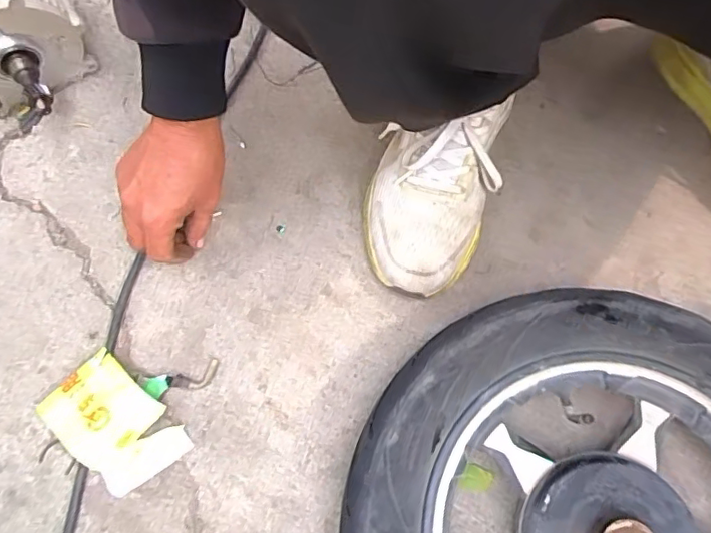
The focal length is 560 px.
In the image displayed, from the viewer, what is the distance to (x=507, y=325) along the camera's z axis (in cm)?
42.6

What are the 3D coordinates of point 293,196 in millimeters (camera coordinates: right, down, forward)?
(-61, -68, 547)

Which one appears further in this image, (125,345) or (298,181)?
(298,181)

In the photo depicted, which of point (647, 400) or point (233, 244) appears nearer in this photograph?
point (647, 400)

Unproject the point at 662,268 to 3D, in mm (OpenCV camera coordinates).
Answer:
(280, 1, 510)

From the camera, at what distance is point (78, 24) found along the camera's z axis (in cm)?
54.4

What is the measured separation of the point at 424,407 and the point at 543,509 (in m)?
0.11

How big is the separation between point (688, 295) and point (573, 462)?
20.6 centimetres

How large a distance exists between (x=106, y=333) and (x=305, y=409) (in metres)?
0.19

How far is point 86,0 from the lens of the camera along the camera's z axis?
64.6 cm

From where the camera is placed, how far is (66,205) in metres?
0.55

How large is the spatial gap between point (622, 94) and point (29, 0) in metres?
0.58

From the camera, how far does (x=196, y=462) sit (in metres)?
0.46

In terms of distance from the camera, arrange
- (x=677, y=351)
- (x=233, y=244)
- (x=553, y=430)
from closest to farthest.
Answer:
(x=677, y=351), (x=553, y=430), (x=233, y=244)

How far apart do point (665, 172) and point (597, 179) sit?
65 millimetres

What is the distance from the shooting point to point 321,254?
52.7cm

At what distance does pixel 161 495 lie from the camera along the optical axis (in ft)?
1.49

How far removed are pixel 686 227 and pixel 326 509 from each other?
0.41 m

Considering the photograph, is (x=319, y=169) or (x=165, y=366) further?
(x=319, y=169)

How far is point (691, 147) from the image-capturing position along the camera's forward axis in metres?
0.55

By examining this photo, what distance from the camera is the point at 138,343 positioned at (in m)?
0.50

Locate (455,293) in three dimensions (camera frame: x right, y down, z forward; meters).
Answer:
(0.091, 0.024, 0.509)

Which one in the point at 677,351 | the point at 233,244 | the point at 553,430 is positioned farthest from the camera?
the point at 233,244
